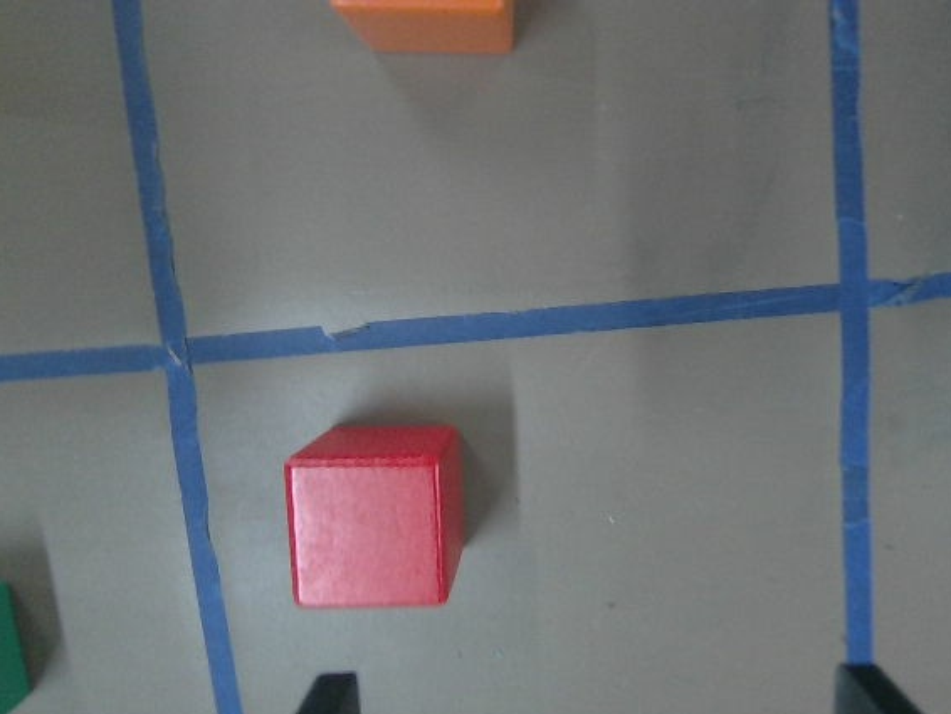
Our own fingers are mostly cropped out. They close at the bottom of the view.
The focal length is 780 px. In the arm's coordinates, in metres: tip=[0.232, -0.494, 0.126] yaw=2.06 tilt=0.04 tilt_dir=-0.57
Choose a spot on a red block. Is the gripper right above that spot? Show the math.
Red block: at (372, 531)
Where the gripper would land: (579, 521)
Offset right in the image ≈ -0.064 m
Offset up in the image ≈ 0.011 m
Image right, in the arm's axes = (cos(yaw), sin(yaw)) = (cos(2.06), sin(2.06)) = (-0.470, 0.883)
Image up, in the arm's axes = (-sin(yaw), cos(yaw)) = (-0.883, -0.470)
Move = offset right × image right + offset up × image up = -0.064 × (-0.470, 0.883) + 0.011 × (-0.883, -0.470) = (0.020, -0.062) m
Target = tip + move = (0.232, -0.494) + (0.020, -0.062) = (0.252, -0.556) m
Distance to move = √(0.020² + (-0.062)²) = 0.065 m
Lined up (within 0.02 m)? 0.065 ≥ 0.02, so no
